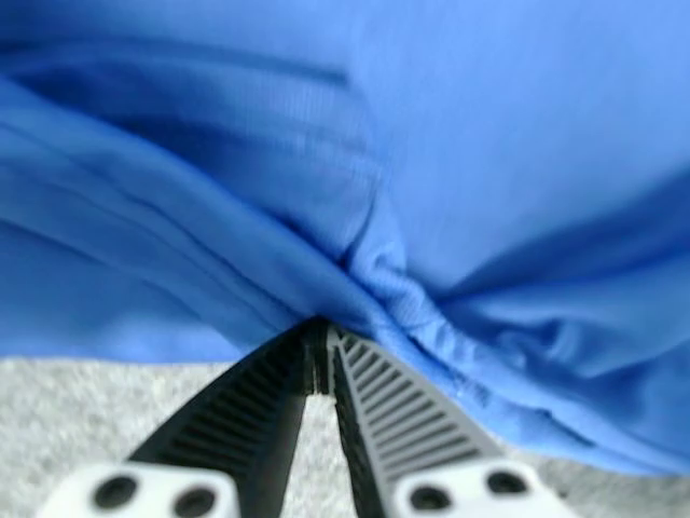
Query: the depth at the blue shirt at (x=431, y=162)?
Result: 0.116 m.
Query: What's the straight distance from the spot at (x=350, y=321) over to the blue shirt at (x=431, y=162)?
Result: 0.045 m.
Query: how far is it the spot at (x=272, y=51) to the spot at (x=383, y=295)
Result: 0.063 m.
Query: the depth at the spot at (x=350, y=321)?
Result: 0.127 m.
Query: What's the distance to the spot at (x=207, y=266) from the camera position?
Result: 0.125 m.
Query: Estimate the distance between the camera and the spot at (x=55, y=158).
Result: 0.114 m.
Query: what is distance of the spot at (x=383, y=295) to the camera
Result: 0.126 m.
